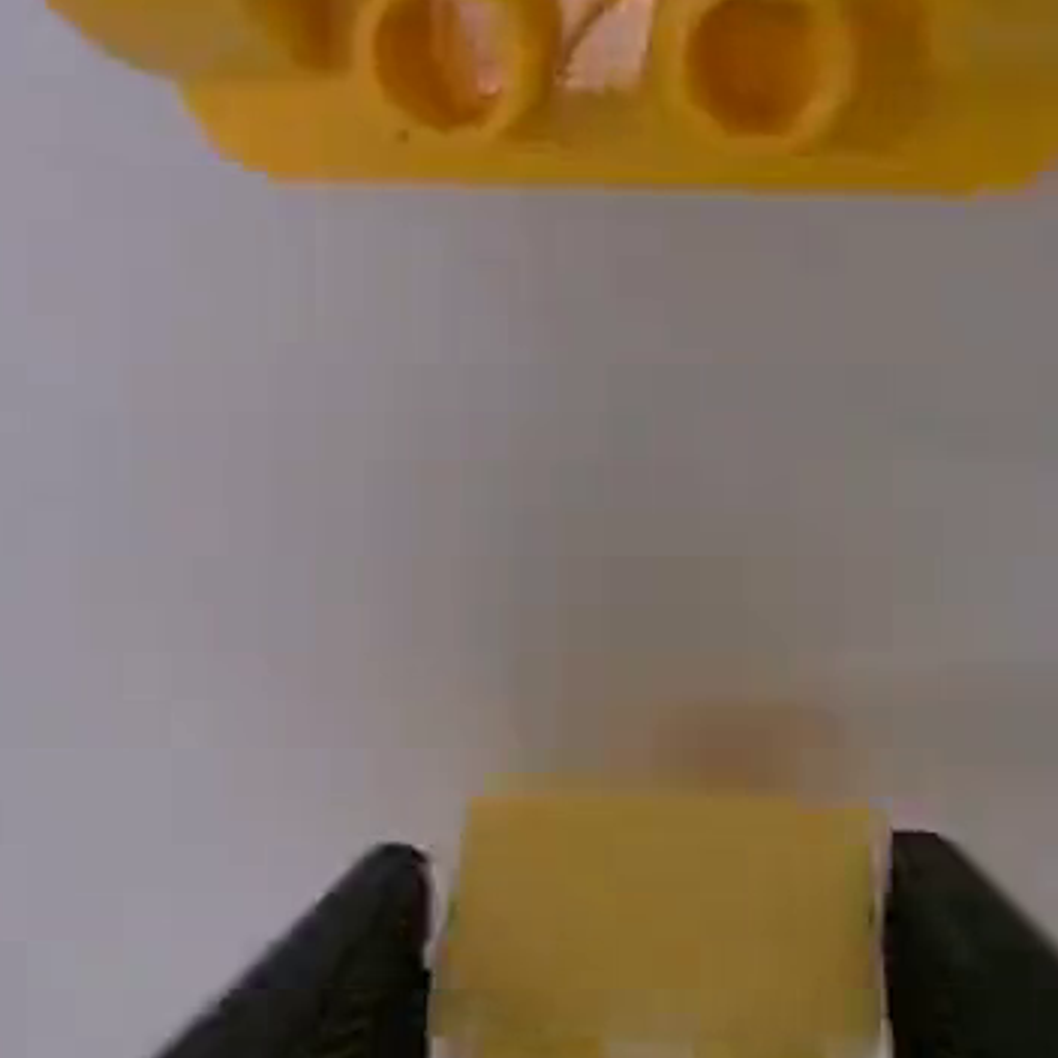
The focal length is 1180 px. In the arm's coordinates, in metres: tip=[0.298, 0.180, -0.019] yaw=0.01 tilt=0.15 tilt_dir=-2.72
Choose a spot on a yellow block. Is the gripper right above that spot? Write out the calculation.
Yellow block: pixel (659, 957)
Where the gripper would land: (664, 906)
Error right in the picture ≈ 0.001 m
Error up in the picture ≈ 0.005 m (measured in the arm's xy plane; from this camera angle, the point appears below the landing spot)
Picture right, in the arm's axes = (cos(yaw), sin(yaw)) = (cos(0.01), sin(0.01)) = (1.000, 0.010)
Picture up, in the arm's axes = (-sin(yaw), cos(yaw)) = (-0.010, 1.000)
Move = error right * picture right + error up * picture up = 0.001 * (1.000, 0.010) + 0.005 * (-0.010, 1.000) = (0.001, 0.005) m
Target = tip + move = (0.298, 0.180) + (0.001, 0.005) = (0.299, 0.185) m
Length of the move = sqrt(0.001^2 + 0.005^2) = 0.005 m
Lined up (within 0.02 m)? 0.005 < 0.02, so yes
